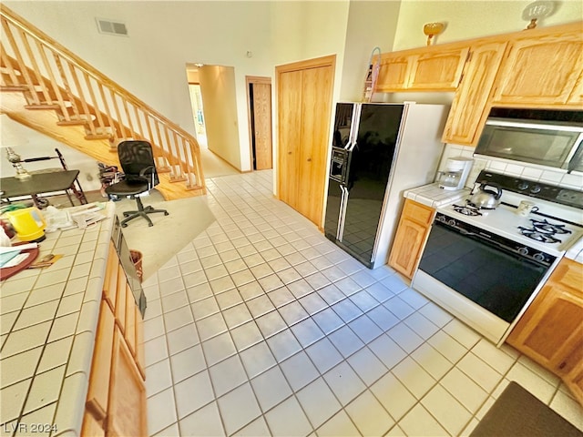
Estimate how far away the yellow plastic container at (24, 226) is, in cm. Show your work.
Endpoints: (3, 218), (44, 218)
True size ≈ 21.0 cm
Size in the image = 44 - 3 = 41 px
Focal length ≈ 240 px
Distance = focal length × true size / size in the image = 240 × 21.0 / 41 = 122.9 cm
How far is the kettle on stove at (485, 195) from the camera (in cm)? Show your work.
Endpoints: (470, 195), (501, 195)
True size ≈ 25.5 cm
Size in the image = 501 - 470 = 31 px
Distance = focal length × true size / size in the image = 240 × 25.5 / 31 = 197.4 cm
